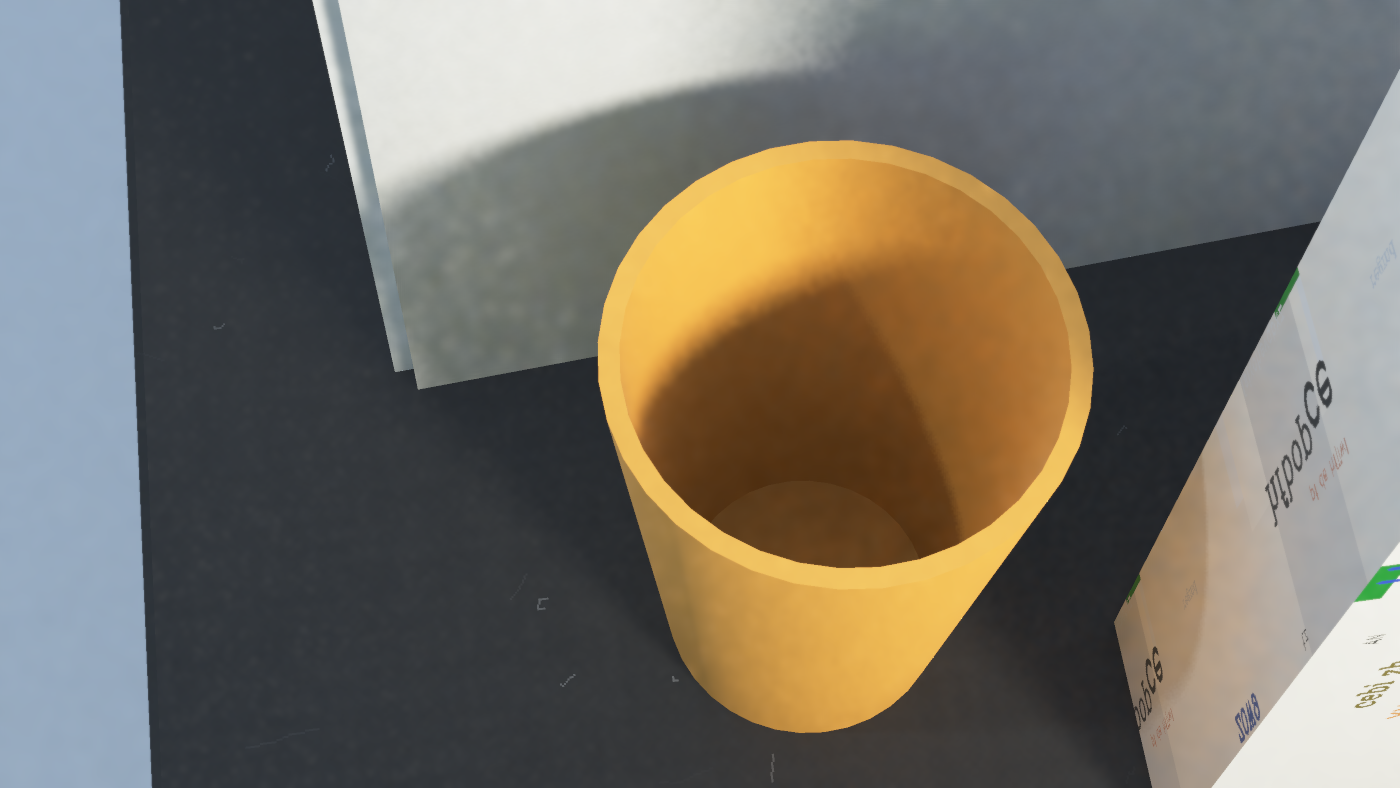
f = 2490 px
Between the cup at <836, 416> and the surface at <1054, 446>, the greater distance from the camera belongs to the cup at <836, 416>.
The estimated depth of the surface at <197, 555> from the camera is 0.435 metres.
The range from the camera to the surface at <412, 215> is 0.391 metres.
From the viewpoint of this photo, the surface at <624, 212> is 0.405 metres away.
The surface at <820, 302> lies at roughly 0.388 metres from the camera.
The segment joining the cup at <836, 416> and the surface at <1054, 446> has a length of 0.085 metres.
